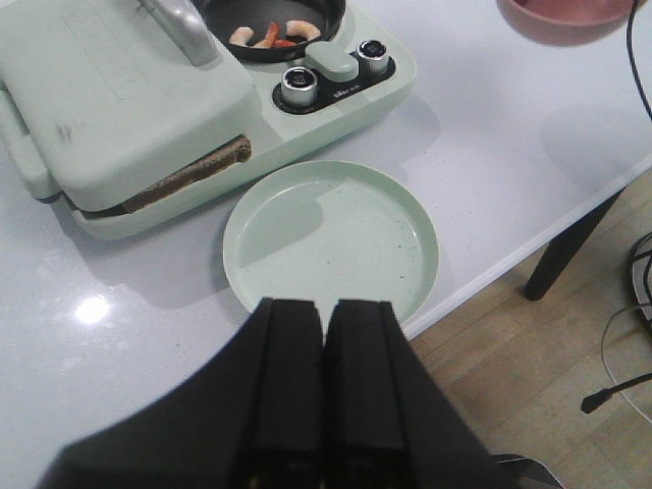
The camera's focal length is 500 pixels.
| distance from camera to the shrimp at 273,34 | 51.0 cm |
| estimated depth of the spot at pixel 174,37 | 39.8 cm |
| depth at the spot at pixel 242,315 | 40.8 cm |
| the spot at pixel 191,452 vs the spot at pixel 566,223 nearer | the spot at pixel 191,452 |
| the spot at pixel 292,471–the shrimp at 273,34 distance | 49.7 cm |
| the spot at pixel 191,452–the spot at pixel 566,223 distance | 48.2 cm |
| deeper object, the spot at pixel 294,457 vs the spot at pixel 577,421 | the spot at pixel 577,421 |
